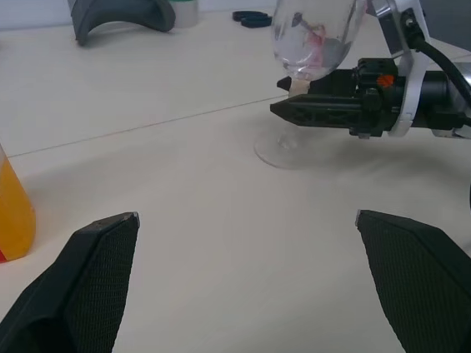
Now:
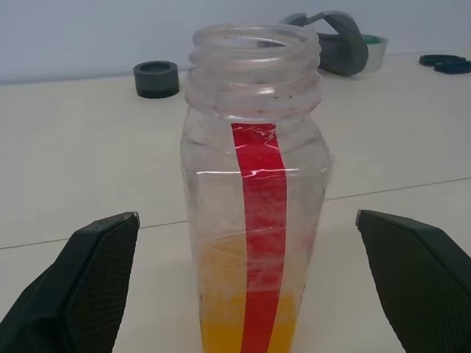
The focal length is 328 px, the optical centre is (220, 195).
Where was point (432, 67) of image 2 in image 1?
[239, 22]
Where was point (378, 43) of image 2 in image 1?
[191, 0]
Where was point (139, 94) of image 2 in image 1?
out of view
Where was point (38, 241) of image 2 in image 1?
out of view
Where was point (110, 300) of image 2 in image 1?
on the gripper
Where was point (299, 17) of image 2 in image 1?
out of view
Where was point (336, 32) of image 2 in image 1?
out of view
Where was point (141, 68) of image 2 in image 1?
out of view
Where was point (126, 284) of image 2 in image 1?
on the gripper
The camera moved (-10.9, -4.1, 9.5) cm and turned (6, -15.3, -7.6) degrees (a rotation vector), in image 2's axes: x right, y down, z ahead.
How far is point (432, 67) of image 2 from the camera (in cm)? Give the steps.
Same point in image 1: (239, 22)
Lens distortion: too large to triangulate
Depth by eye ≈ 55.7 cm
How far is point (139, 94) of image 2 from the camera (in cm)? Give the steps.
Same point in image 1: out of view, so can't triangulate
Depth by eye ≈ 45.4 cm
